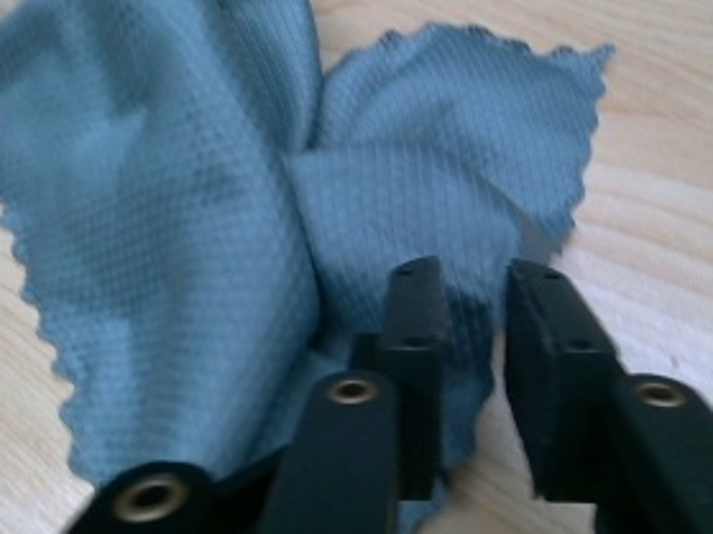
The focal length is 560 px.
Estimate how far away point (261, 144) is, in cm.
12.6
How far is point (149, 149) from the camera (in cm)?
13.1
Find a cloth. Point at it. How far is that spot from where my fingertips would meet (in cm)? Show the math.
Where the fingertips would meet: at (472, 321), depth: about 11.2 cm
Cloth: at (221, 180), depth: about 12.0 cm
Forward = object depth - fingertip depth = 12.0 - 11.2 = 0.8 cm
Right of the fingertips: about -5.4 cm
Down from the fingertips: about -3.0 cm
Distance = sqrt(forward^2 + right^2 + down^2) = sqrt(0.8^2 + (-5.4)^2 + (-3.0)^2) = 6.2 cm
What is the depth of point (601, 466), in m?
0.075
